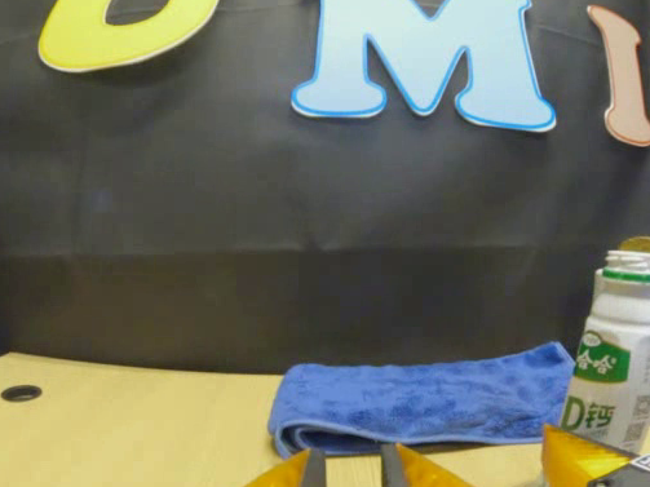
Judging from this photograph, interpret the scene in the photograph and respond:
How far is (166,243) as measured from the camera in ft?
1.78

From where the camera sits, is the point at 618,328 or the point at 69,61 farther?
the point at 69,61

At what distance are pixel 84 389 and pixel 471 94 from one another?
70.3 centimetres

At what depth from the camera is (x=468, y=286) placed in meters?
0.56

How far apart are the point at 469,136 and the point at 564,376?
15.04 inches

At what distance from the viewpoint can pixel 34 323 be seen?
21.29 inches

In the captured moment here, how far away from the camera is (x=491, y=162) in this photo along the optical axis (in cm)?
55.0

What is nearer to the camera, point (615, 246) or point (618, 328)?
point (618, 328)

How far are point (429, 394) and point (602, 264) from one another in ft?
1.32

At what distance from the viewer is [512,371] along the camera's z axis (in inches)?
18.36

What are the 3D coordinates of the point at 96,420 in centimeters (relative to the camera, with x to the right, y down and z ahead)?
(-26.1, 21.6, 37.6)

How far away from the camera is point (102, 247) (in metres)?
0.54

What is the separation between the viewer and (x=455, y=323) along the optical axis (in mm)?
566

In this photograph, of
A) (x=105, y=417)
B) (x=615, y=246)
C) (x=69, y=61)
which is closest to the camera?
(x=105, y=417)

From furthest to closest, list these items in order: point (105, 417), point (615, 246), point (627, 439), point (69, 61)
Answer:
point (615, 246)
point (69, 61)
point (105, 417)
point (627, 439)

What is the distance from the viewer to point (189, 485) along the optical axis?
27.7 centimetres

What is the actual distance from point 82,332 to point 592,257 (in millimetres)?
809

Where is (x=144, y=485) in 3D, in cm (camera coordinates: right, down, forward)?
(-15.5, 22.1, 26.7)

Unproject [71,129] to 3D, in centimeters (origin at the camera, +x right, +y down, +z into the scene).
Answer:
(-37.3, -19.7, 51.3)

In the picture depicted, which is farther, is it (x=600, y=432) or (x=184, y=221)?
(x=184, y=221)

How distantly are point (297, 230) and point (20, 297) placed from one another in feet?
1.52

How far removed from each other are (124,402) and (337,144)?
0.47 metres

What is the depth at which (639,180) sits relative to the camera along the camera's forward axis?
56.3 centimetres
